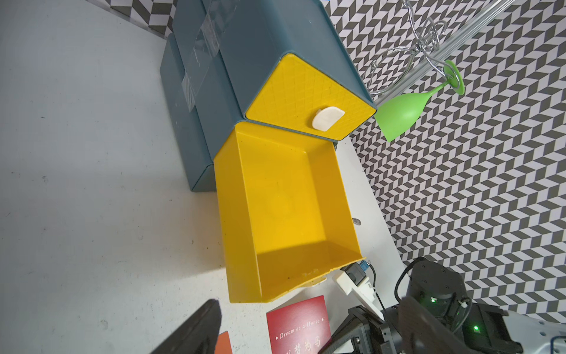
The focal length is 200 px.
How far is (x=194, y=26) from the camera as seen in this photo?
236 mm

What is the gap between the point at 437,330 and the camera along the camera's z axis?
0.228 ft

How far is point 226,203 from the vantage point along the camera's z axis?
0.210 meters

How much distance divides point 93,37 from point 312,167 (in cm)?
37.2

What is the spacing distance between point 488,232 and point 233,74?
2.606ft

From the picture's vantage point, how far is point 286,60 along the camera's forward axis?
0.514 ft

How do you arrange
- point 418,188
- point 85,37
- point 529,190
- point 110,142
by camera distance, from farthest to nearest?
point 418,188, point 529,190, point 85,37, point 110,142

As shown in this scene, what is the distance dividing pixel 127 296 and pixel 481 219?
848mm

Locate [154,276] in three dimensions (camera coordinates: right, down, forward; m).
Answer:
(-0.158, 0.096, 0.222)

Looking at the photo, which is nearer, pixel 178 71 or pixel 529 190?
pixel 178 71

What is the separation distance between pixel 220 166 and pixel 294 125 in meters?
0.097

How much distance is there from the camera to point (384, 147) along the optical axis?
802 millimetres

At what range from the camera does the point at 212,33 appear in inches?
8.24

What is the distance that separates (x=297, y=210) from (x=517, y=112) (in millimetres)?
708

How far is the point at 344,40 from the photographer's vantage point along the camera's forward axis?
0.539m

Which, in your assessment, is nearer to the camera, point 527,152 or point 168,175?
point 168,175

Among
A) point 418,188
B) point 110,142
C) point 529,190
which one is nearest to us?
point 110,142

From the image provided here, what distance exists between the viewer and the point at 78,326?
174mm

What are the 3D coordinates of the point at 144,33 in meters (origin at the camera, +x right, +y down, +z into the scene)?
(-0.268, -0.253, 0.353)

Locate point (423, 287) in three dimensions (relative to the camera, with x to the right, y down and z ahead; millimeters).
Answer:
(181, 133, 278)

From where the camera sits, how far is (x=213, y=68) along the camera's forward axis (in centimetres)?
21.1

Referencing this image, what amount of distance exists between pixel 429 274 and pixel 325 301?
0.603 feet

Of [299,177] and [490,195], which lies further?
[490,195]
